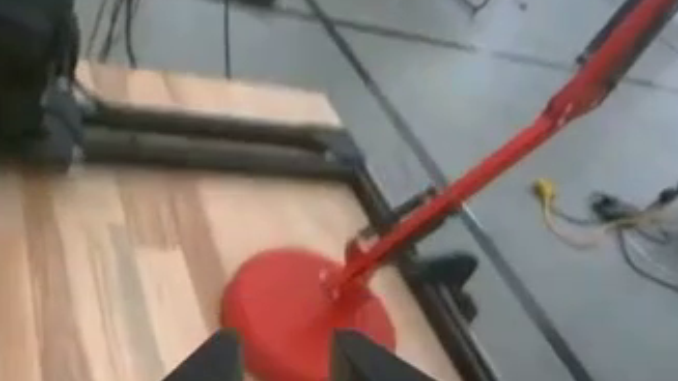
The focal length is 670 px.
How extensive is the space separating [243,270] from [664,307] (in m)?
2.54

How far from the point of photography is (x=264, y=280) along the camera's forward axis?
552 millimetres

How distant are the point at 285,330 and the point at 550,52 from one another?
437.0cm

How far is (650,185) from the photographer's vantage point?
139.40 inches

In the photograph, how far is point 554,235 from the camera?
278.5cm

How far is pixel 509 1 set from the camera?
5.06m

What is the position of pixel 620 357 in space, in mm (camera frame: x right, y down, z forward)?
(904, 551, 2338)

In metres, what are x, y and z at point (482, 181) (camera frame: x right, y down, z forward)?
(0.106, -0.006, 0.544)

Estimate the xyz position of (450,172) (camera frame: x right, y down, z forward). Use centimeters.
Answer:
(43.6, -6.5, 285.5)

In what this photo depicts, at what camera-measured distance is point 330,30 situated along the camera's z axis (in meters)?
3.49

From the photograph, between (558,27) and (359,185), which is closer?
(359,185)

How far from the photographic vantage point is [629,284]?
2.73 m

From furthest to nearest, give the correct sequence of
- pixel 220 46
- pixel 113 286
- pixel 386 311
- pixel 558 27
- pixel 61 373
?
pixel 558 27, pixel 220 46, pixel 386 311, pixel 113 286, pixel 61 373

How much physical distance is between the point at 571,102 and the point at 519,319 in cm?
182.2

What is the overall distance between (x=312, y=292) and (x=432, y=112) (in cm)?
272.9

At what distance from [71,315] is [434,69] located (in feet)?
10.86

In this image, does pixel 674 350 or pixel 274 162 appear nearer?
pixel 274 162

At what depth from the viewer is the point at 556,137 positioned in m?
3.55

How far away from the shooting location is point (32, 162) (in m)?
0.57

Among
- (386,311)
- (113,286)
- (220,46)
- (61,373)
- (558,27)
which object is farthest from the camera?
(558,27)

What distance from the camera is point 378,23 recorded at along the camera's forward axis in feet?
12.48

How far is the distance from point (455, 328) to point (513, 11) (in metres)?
4.61

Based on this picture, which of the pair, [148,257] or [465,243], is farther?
[465,243]
